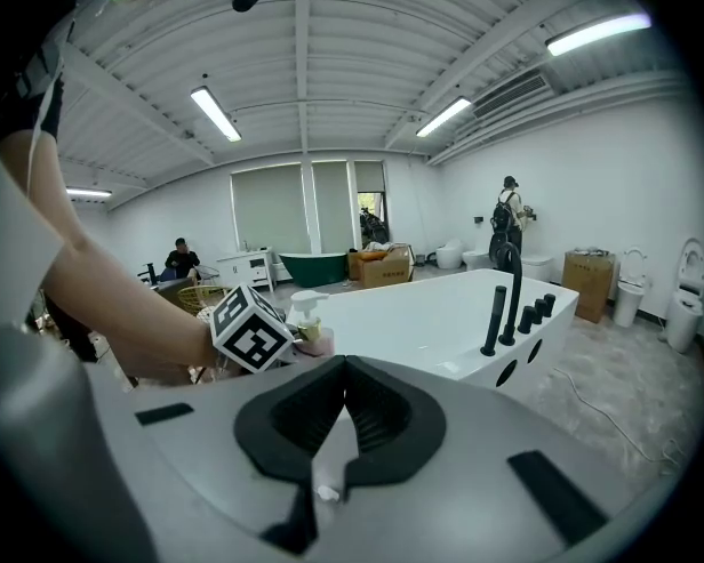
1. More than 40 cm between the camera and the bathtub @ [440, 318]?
Yes.
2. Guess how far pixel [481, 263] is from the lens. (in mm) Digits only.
2589
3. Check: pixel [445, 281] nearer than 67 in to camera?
Yes.
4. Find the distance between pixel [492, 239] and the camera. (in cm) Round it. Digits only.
216
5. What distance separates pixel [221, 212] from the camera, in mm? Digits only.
2985
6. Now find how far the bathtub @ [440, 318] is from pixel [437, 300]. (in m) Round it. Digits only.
0.12
